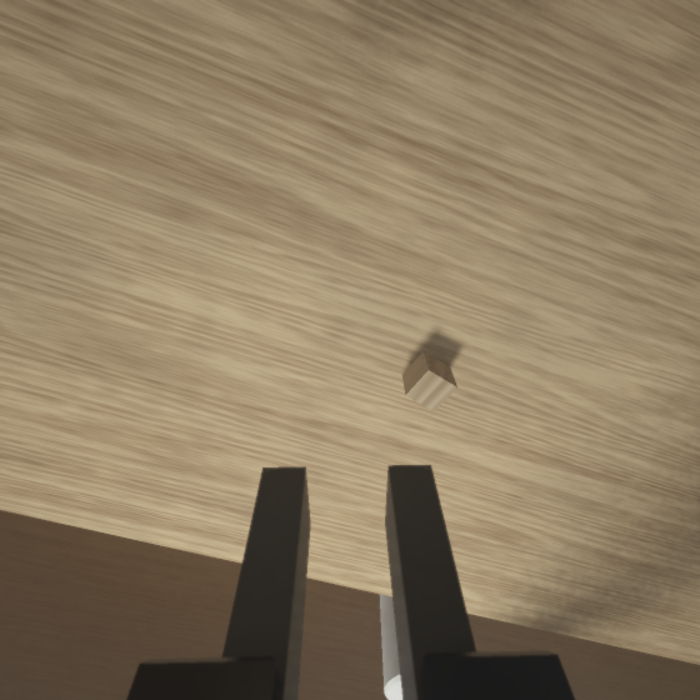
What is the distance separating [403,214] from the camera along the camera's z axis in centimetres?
20.2

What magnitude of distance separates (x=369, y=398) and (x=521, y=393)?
9.1 centimetres

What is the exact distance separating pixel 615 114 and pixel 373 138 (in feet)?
0.338

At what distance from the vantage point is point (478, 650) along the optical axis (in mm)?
1665

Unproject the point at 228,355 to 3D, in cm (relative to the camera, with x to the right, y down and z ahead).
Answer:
(-7.0, 0.3, 24.3)

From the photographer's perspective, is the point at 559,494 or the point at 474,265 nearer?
the point at 474,265

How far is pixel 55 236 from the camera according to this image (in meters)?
0.209

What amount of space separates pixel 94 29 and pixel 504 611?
18.69 inches

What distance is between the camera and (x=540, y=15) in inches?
6.43

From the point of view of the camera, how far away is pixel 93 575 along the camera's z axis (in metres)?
1.446

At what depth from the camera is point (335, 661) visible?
1726 mm

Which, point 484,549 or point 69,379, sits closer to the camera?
point 69,379

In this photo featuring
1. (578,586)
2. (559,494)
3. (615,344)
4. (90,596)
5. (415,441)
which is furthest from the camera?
(90,596)

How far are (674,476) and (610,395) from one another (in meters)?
0.093

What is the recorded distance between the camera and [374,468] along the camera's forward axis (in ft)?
0.939

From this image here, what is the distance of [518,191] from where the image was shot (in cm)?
19.6

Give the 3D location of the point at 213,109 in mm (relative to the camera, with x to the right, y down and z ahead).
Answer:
(-58, -103, 181)

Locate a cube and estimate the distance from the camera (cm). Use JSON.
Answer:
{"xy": [429, 381], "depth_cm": 22.6}
